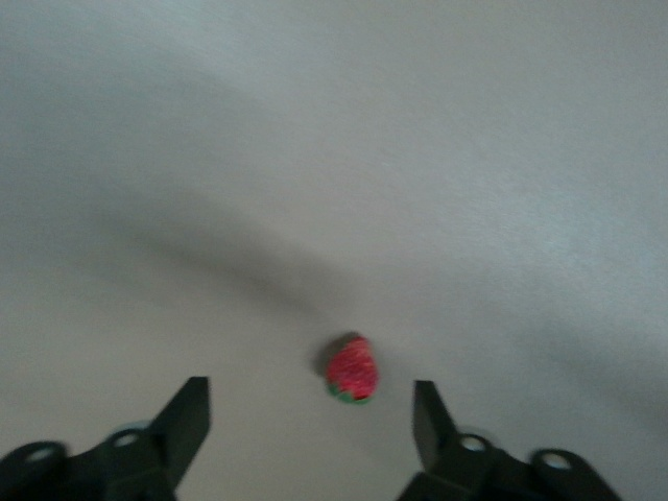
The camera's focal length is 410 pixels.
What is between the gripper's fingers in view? A strawberry
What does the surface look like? It is a plain, pale grey surface with soft shadows on it.
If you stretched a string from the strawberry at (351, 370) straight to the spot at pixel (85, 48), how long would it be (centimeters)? approximately 22.0 cm
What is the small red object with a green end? It looks like a strawberry.
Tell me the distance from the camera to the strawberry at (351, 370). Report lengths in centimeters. approximately 22.7 cm
